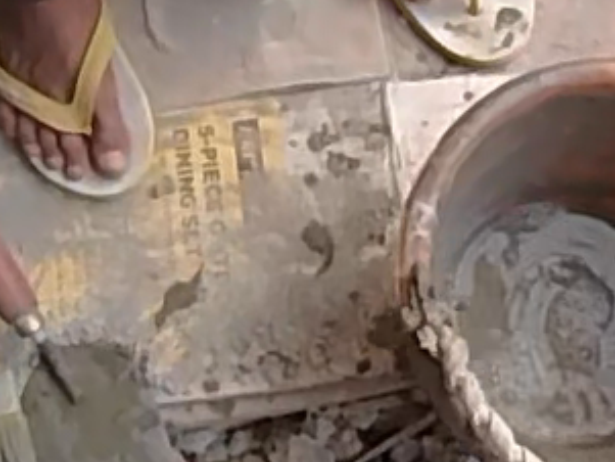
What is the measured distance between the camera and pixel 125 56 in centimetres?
88.4

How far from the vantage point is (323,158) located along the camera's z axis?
2.894 ft

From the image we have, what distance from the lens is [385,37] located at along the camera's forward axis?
2.960ft

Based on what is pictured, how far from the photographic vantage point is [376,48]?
903 millimetres

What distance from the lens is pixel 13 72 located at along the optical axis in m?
0.861

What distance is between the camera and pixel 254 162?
88.2 cm

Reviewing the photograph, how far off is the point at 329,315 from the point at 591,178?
20.2 centimetres

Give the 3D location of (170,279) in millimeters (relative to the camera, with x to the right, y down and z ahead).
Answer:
(-99, 35, 860)

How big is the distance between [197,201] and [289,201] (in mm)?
68

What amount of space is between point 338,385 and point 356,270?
0.082 m

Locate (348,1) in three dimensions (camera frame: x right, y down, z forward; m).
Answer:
(0.031, -0.175, 0.907)

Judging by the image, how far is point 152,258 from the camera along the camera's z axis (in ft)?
2.833

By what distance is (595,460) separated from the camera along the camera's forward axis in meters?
0.799

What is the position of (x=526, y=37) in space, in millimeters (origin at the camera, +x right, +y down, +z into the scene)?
(162, -144, 895)

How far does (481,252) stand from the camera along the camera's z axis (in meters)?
0.838
